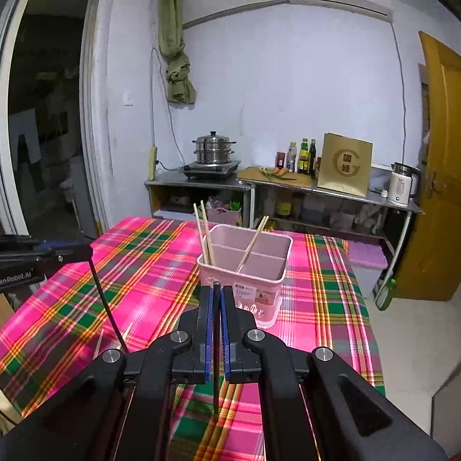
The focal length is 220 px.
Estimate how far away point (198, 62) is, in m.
1.327
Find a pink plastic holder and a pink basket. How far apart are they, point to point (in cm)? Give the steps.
Pink plastic holder: pixel (257, 284), depth ~ 32.4 cm
Pink basket: pixel (216, 215), depth ~ 137.6 cm
Gap across the image ~ 21.9 cm
Depth gap = 137.6 - 32.4 = 105.2 cm
Distance = sqrt(gap across the image**2 + depth gap**2) = sqrt(21.9**2 + 105.2**2) = 107.5 cm
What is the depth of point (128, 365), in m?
0.065
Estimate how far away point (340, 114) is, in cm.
116.6
